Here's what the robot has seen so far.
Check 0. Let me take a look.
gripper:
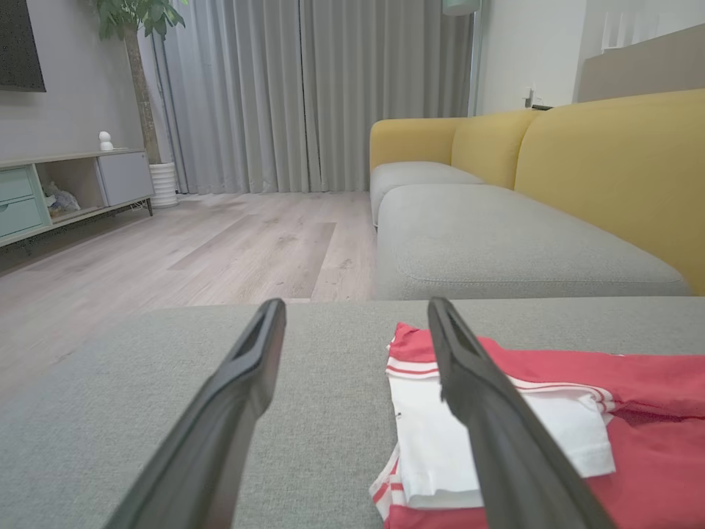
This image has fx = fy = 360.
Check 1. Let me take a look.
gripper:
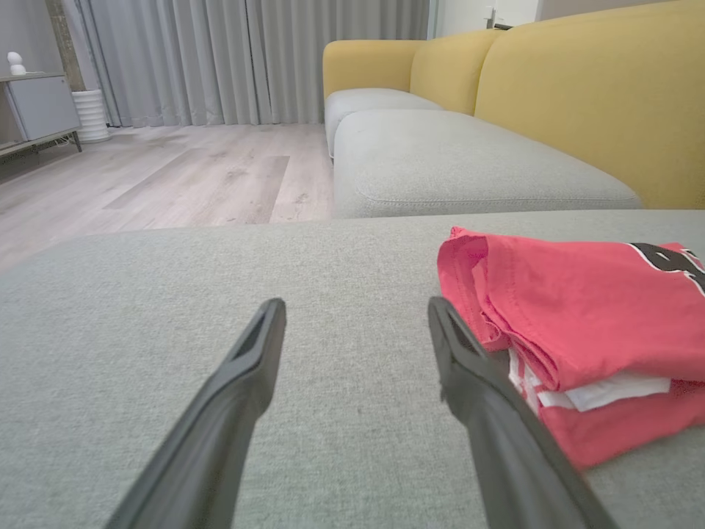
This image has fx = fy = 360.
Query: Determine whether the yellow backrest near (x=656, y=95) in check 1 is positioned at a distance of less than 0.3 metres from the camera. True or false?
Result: false
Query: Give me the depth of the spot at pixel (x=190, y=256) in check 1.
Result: Roughly 0.34 metres from the viewpoint.
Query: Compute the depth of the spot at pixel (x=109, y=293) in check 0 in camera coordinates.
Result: Somewhere near 1.41 metres.
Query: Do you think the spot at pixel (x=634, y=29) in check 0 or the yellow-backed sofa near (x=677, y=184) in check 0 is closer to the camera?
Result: Looks like the yellow-backed sofa near (x=677, y=184) in check 0.
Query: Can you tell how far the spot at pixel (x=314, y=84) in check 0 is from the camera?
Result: Maybe 3.41 metres.
